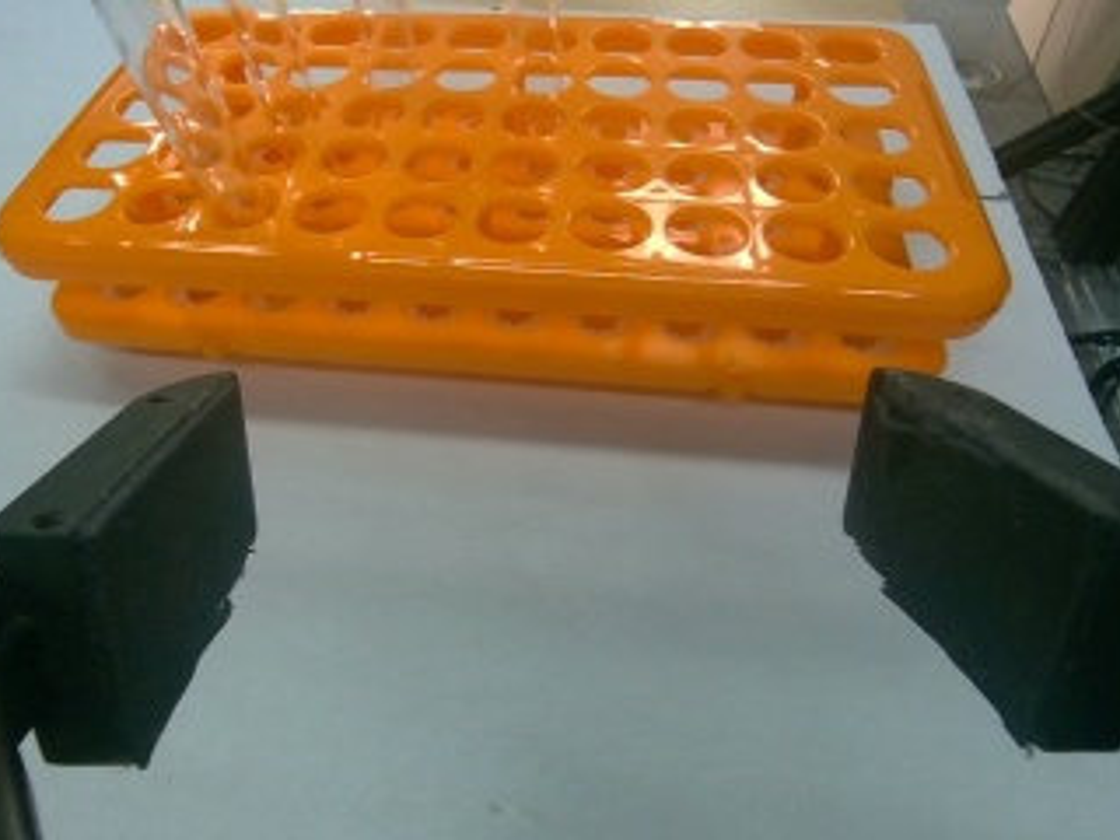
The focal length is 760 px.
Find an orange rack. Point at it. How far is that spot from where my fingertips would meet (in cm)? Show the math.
Where the fingertips would meet: at (556, 463), depth ~ 11.2 cm
Orange rack: at (652, 204), depth ~ 18.2 cm
Ahead = object depth - fingertip depth = 18.2 - 11.2 = 7.0 cm
Right of the fingertips ~ 2.9 cm
Down from the fingertips ~ -5.8 cm
Distance = sqrt(ahead**2 + right**2 + down**2) = sqrt(7.0**2 + 2.9**2 + (-5.8)**2) = 9.5 cm
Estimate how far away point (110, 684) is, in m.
0.069
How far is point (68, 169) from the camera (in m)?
0.202
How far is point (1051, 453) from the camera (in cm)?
7.5
